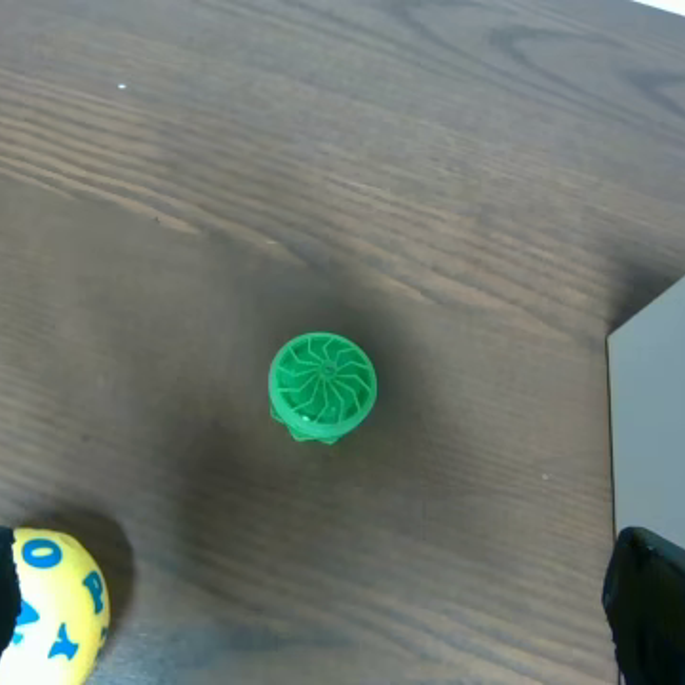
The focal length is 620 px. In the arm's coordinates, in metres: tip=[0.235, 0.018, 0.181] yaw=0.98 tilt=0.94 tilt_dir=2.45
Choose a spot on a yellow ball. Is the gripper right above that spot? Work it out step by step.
Yellow ball: pixel (52, 653)
Spot straight below the gripper: (235, 626)
Offset right in the picture ≈ -0.063 m
Offset up in the picture ≈ -0.012 m
Picture right, in the arm's axes = (cos(yaw), sin(yaw)) = (cos(0.98), sin(0.98)) = (0.557, 0.830)
Picture up, in the arm's axes = (-sin(yaw), cos(yaw)) = (-0.830, 0.557)
Move = offset right × picture right + offset up × picture up = -0.063 × (0.557, 0.830) + (-0.012) × (-0.830, 0.557) = (-0.025, -0.059) m
Goal = tip + move = (0.235, 0.018) + (-0.025, -0.059) = (0.210, -0.041) m
Length of the move = √((-0.025)² + (-0.059)²) = 0.064 m
Lined up (within 0.02 m)? 0.064 ≥ 0.02, so no
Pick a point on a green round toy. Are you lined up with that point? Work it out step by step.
Green round toy: pixel (322, 371)
Spot straight below the gripper: (235, 626)
Offset right in the picture ≈ 0.033 m
Offset up in the picture ≈ 0.110 m
Picture right, in the arm's axes = (cos(yaw), sin(yaw)) = (cos(0.98), sin(0.98)) = (0.557, 0.830)
Picture up, in the arm's axes = (-sin(yaw), cos(yaw)) = (-0.830, 0.557)
Move = offset right × picture right + offset up × picture up = 0.033 × (0.557, 0.830) + 0.110 × (-0.830, 0.557) = (-0.073, 0.089) m
Goal = tip + move = (0.235, 0.018) + (-0.073, 0.089) = (0.162, 0.107) m
Length of the move = √((-0.073)² + 0.089²) = 0.115 m
Lined up (within 0.02 m)? 0.115 ≥ 0.02, so no
